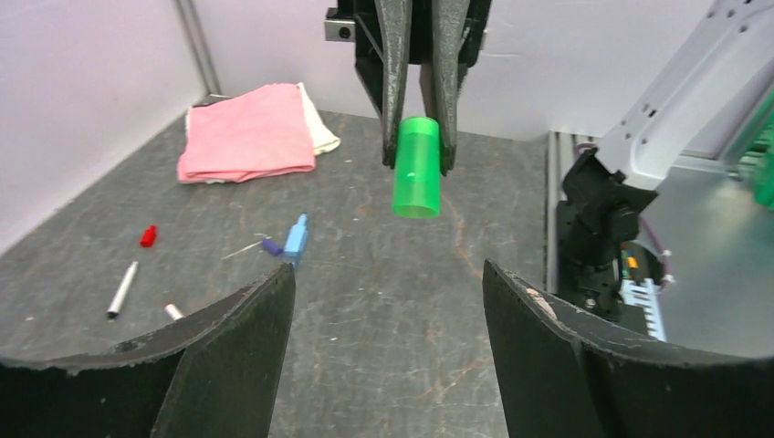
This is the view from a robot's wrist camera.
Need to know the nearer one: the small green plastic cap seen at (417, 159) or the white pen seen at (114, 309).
small green plastic cap
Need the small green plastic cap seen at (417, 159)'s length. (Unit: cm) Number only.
3.4
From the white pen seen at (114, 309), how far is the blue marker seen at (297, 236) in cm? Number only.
22.6
